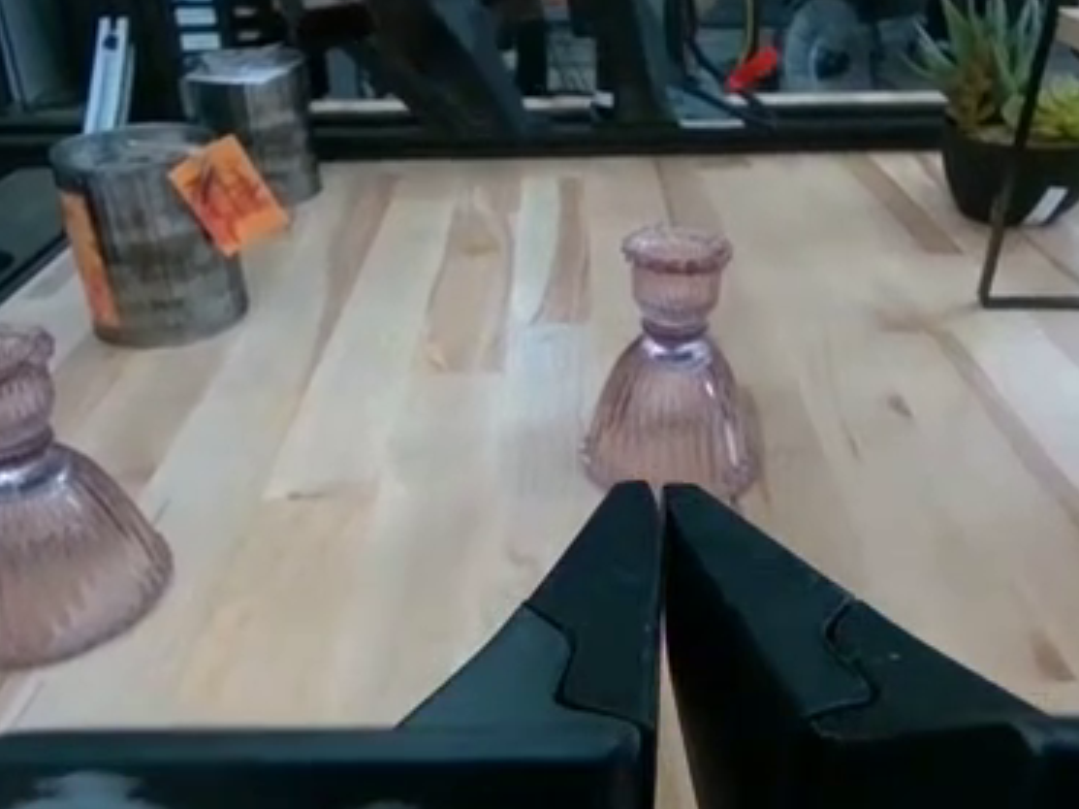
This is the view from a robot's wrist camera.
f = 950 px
how long the orange tag seen at column 219, row 184 in real life
In inches, please. Number only.
Answer:
1.8
I need the width of the orange tag seen at column 219, row 184. In inches, please. Number only.
Answer:
1.3
